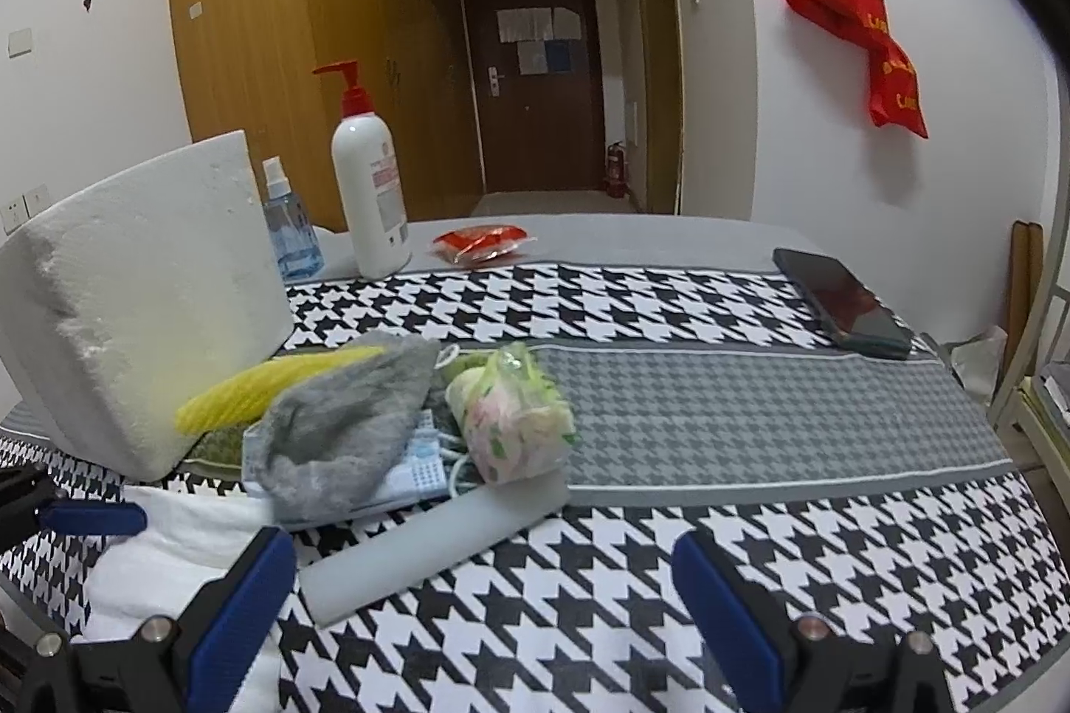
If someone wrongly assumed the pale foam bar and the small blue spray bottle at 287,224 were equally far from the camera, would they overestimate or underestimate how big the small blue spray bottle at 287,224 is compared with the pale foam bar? underestimate
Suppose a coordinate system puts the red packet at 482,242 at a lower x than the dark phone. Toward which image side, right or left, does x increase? right
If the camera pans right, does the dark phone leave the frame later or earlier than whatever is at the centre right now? later
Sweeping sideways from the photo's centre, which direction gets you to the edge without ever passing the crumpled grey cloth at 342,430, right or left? right
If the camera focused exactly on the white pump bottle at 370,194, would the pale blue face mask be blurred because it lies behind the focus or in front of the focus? in front of the focus
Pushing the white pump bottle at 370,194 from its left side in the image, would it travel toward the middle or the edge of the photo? the middle
